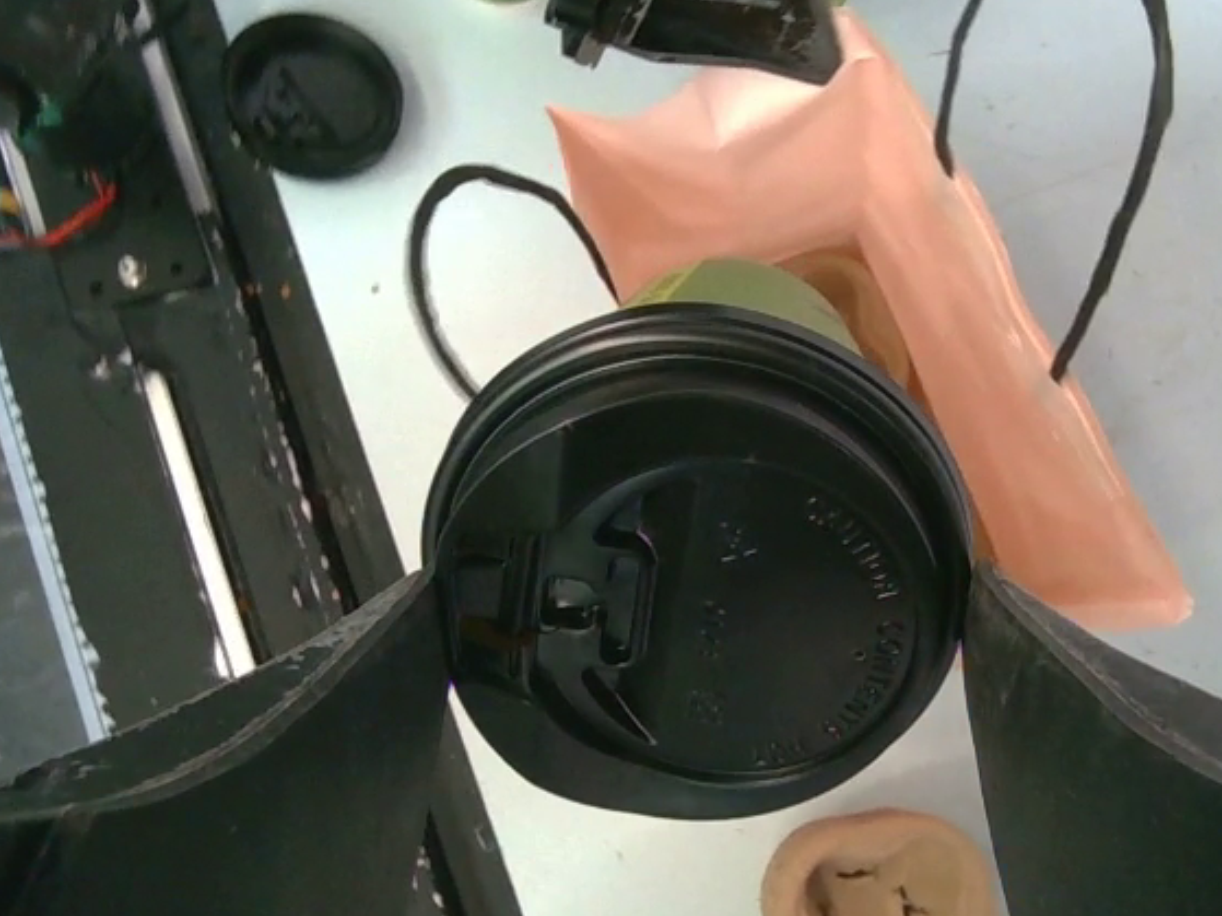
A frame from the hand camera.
the black lid at 694,527 broader than 4 cm
A: Yes
B: No
A: Yes
How far would I have to move to get from the black lid at 694,527 to the orange bag at 770,171 in a straight line?
A: 26.9 cm
B: 39.8 cm
A: 26.9 cm
what depth is the orange bag at
A: 72.1 cm
B: 19.2 cm
C: 37.2 cm
C: 37.2 cm
